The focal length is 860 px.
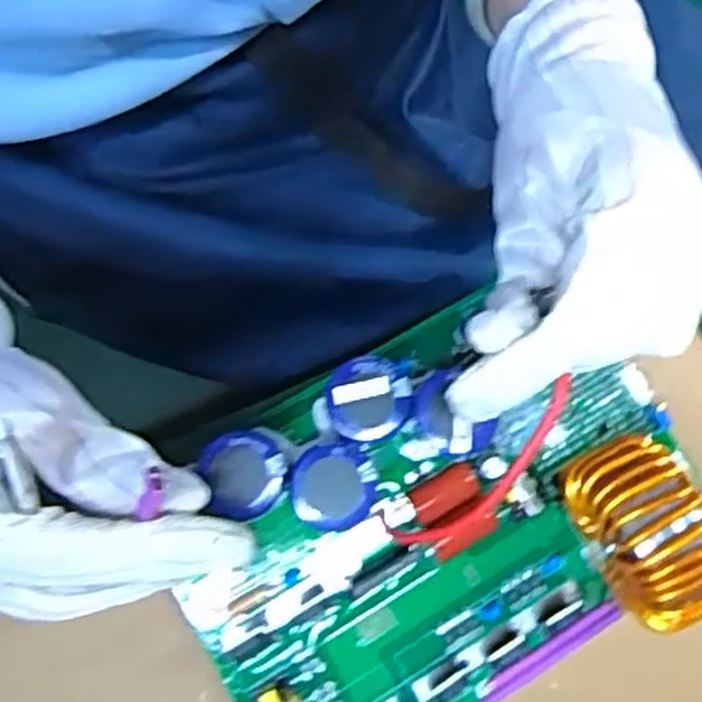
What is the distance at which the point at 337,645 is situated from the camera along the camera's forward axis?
33.6 cm

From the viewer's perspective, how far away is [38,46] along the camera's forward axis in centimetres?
31.2

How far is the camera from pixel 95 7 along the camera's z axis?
1.022 ft

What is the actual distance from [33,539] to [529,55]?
0.22 m

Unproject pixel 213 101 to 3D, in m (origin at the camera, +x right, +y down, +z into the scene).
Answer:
(-0.069, -0.127, 0.429)

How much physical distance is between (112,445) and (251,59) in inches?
8.88

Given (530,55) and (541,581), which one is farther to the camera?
(541,581)

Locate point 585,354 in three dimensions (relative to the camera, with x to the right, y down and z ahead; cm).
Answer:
(7.2, 0.1, 26.2)

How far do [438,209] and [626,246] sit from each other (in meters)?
0.22

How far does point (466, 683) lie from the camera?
33.5 centimetres

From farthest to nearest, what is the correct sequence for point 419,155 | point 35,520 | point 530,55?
point 419,155, point 530,55, point 35,520

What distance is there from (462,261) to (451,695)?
7.55 inches

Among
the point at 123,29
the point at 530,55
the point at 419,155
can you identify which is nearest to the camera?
the point at 530,55

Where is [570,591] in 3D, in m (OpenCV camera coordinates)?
(0.087, 0.093, 0.343)

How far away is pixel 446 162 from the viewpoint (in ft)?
1.52

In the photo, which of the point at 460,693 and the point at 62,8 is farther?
the point at 460,693

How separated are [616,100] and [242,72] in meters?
0.22

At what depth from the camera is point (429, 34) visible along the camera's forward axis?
0.46 meters

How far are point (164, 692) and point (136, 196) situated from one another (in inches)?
9.26

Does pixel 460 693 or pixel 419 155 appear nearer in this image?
pixel 460 693

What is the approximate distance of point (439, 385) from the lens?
0.30m

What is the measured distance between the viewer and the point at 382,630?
13.32 inches

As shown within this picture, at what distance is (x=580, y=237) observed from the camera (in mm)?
245
